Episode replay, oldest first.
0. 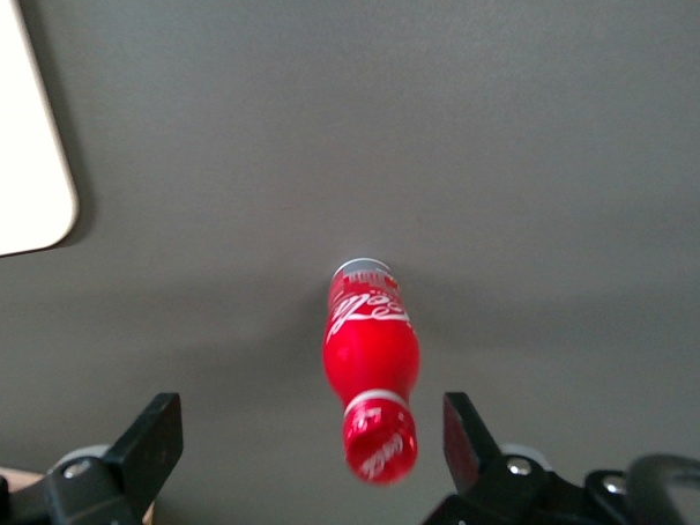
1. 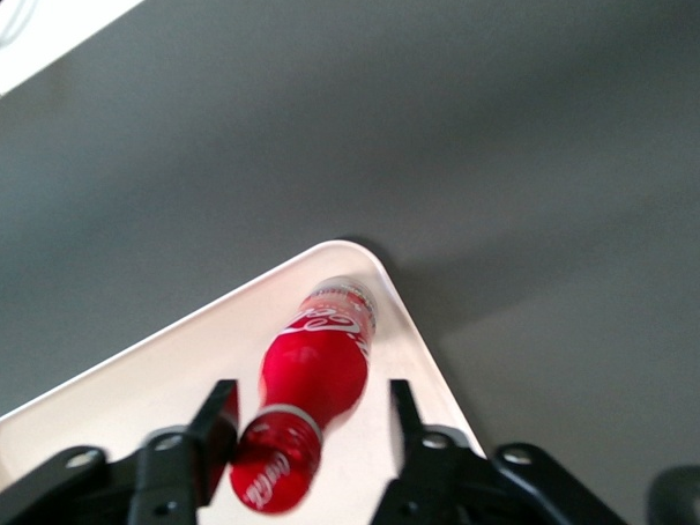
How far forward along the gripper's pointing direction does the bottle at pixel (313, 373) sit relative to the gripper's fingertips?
1.3 cm
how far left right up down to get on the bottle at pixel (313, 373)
right by 0.1 cm / up by 0.5 cm
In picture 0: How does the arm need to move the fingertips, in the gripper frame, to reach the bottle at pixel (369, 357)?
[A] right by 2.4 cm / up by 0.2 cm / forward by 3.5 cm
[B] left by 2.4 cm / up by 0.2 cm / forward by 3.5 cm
A
